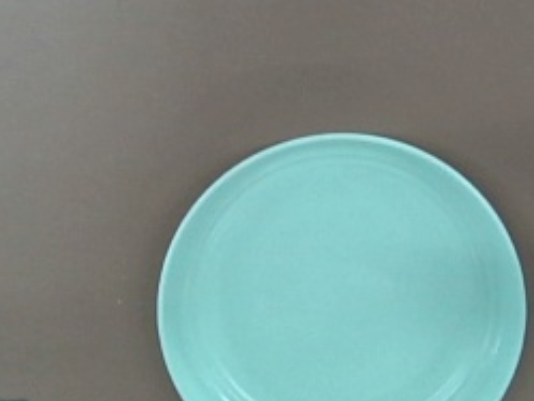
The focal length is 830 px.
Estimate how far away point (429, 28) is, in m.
0.453
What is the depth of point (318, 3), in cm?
45.2
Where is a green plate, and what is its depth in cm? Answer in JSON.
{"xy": [342, 292], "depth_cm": 46.8}
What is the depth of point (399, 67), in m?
0.456
